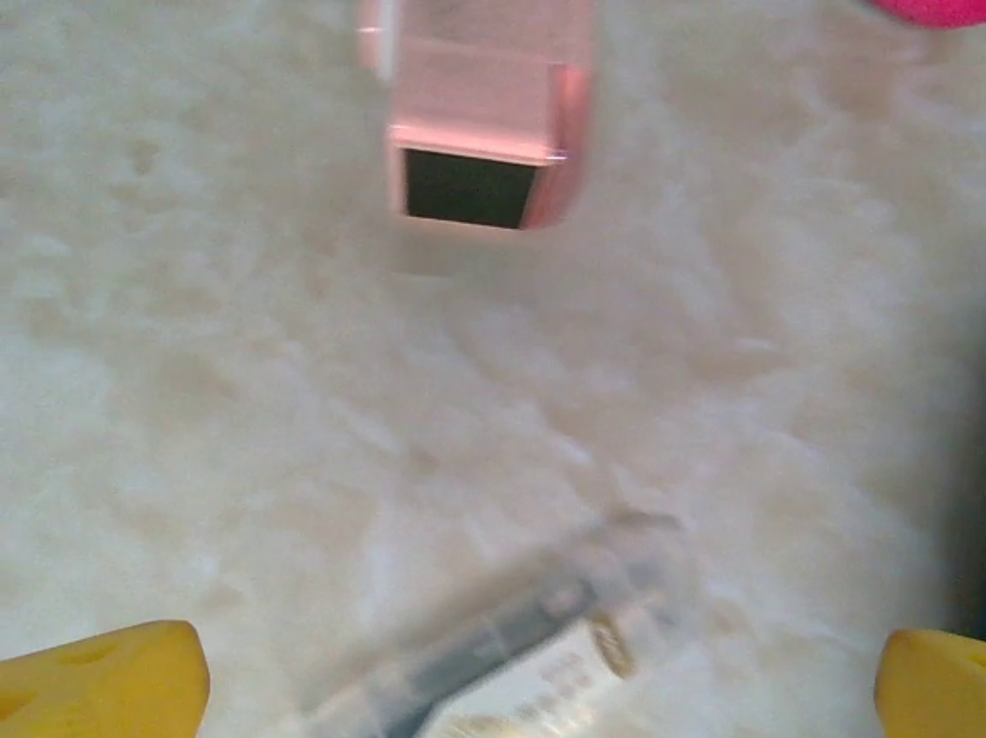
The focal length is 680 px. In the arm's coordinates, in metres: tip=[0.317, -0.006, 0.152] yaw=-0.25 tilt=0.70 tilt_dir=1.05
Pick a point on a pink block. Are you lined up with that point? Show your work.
Pink block: at (479, 128)
Spot straight below the gripper: (449, 603)
Gap right in the image ≈ -0.001 m
Gap up in the image ≈ 0.140 m
Image right, in the arm's axes = (cos(yaw), sin(yaw)) = (cos(-0.25), sin(-0.25)) = (0.969, -0.247)
Image up, in the arm's axes = (-sin(yaw), cos(yaw)) = (0.247, 0.969)
Move = gap right * image right + gap up * image up = -0.001 * (0.969, -0.247) + 0.140 * (0.247, 0.969) = (0.034, 0.136) m
Target = tip + move = (0.317, -0.006) + (0.034, 0.136) = (0.351, 0.130) m
Length of the move = sqrt(0.034^2 + 0.136^2) = 0.140 m
Lined up (within 0.02 m)? 0.140 >= 0.02, so no
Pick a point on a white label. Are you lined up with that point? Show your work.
White label: at (503, 675)
Spot straight below the gripper: (449, 603)
Gap right in the image ≈ 0.016 m
Gap up in the image ≈ -0.021 m
Image right, in the arm's axes = (cos(yaw), sin(yaw)) = (cos(-0.25), sin(-0.25)) = (0.969, -0.247)
Image up, in the arm's axes = (-sin(yaw), cos(yaw)) = (0.247, 0.969)
Move = gap right * image right + gap up * image up = 0.016 * (0.969, -0.247) + (-0.021) * (0.247, 0.969) = (0.010, -0.024) m
Target = tip + move = (0.317, -0.006) + (0.010, -0.024) = (0.327, -0.030) m
Length of the move = sqrt(0.010^2 + (-0.024)^2) = 0.026 m
Lined up (within 0.02 m)? 0.026 >= 0.02, so no
